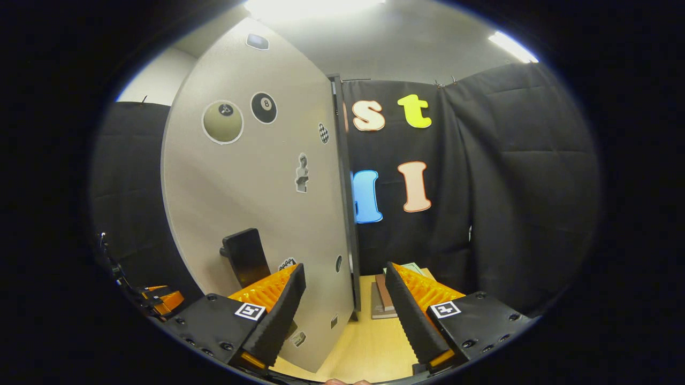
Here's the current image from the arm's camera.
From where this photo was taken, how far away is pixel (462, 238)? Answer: Seen from the camera, pixel (462, 238) lies at a depth of 76 cm.
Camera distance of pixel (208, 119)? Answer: In camera coordinates, pixel (208, 119) has a depth of 10 cm.
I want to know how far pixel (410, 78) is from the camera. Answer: The z-distance from the camera to pixel (410, 78) is 86 cm.
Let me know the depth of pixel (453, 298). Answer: In camera coordinates, pixel (453, 298) has a depth of 7 cm.
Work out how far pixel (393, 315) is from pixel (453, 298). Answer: A string stretched from pixel (393, 315) to pixel (453, 298) would measure 63 cm.
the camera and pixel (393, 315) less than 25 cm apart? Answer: No.
